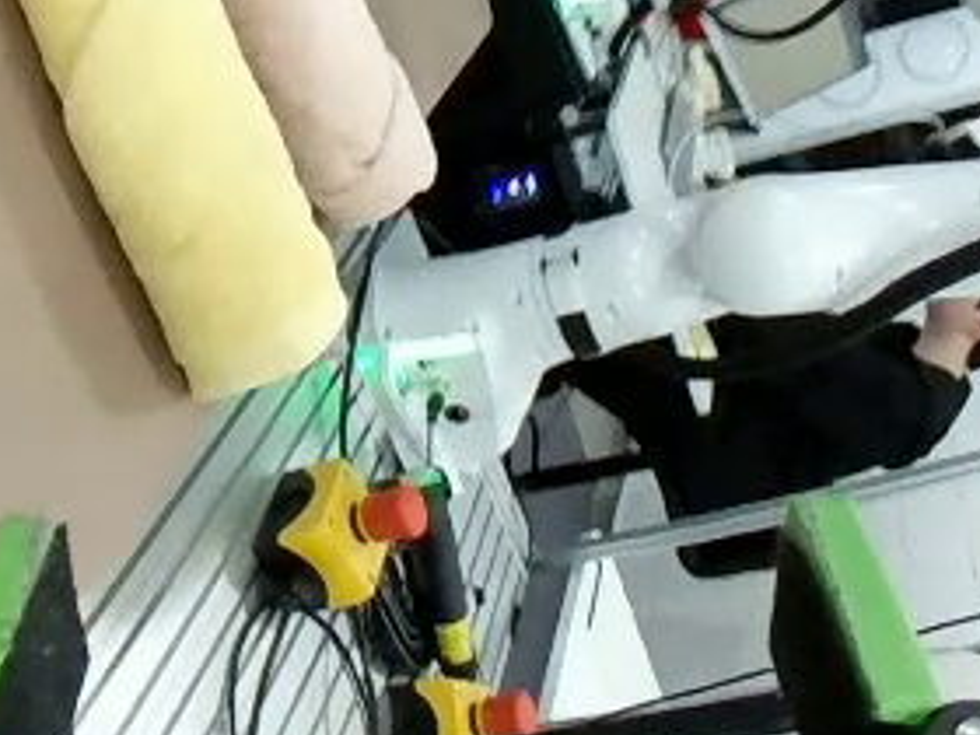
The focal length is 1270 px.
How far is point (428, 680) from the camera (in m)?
0.925
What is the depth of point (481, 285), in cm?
105.9
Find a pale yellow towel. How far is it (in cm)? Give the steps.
Position in the image: (169, 120)
Endpoints: (89, 173), (264, 102)
Apparent size = √((264 − 89)² + (173 − 102)²) = 189 px
Actual size ≈ 7.8 cm
Distance from the camera = focal length × actual size ÷ apparent size = 1270 × 7.8 ÷ 189 = 52.4 cm
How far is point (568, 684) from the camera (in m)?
1.156
